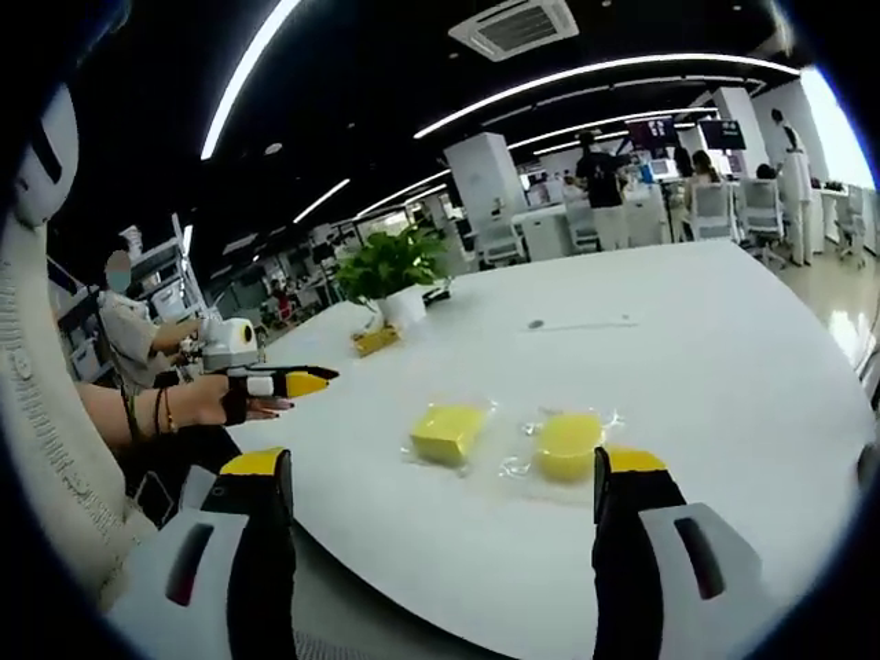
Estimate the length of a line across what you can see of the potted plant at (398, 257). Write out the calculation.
Actual size ≈ 27.3 cm
Edges: (376, 303), (414, 227)
Size in pixels = √((414 − 376)² + (303 − 227)²) = 85 px
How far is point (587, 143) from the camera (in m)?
2.174
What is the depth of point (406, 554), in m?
0.245
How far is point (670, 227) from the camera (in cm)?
253.9
